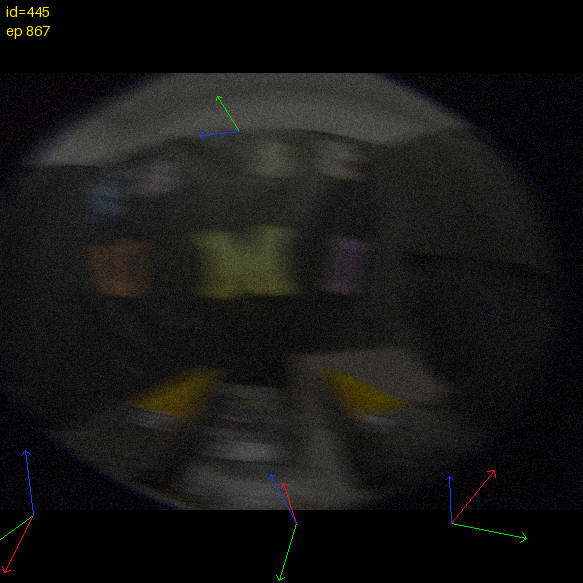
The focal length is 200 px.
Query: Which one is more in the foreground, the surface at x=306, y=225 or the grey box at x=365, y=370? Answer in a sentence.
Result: In the depth comparison of the surface at x=306, y=225 and the grey box at x=365, y=370, the closer one is the grey box at x=365, y=370.
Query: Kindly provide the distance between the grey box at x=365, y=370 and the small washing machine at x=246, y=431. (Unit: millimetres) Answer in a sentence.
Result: The estimated distance from the small washing machine at x=246, y=431 to the grey box at x=365, y=370 is 419 millimetres.
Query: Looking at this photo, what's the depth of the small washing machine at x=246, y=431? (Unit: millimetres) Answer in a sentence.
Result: The camera is separated from the small washing machine at x=246, y=431 by 441 millimetres.
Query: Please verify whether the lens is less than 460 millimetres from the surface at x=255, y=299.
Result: No
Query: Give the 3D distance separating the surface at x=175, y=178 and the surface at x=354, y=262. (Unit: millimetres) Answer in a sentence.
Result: distance from the surface at x=175, y=178 to the surface at x=354, y=262 is roughly 956 millimetres
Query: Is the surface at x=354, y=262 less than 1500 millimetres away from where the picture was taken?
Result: Yes
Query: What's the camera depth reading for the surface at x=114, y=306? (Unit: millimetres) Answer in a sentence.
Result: In this image, the depth of the surface at x=114, y=306 is roughly 701 millimetres.
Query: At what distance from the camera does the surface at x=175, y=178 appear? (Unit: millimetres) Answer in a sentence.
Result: The range from the camera to the surface at x=175, y=178 is 633 millimetres.
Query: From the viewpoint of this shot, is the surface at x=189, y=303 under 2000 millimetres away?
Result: Yes
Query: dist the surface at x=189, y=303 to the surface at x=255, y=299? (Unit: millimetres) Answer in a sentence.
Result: Measured point to point, the surface at x=189, y=303 and the surface at x=255, y=299 are 299 millimetres apart.
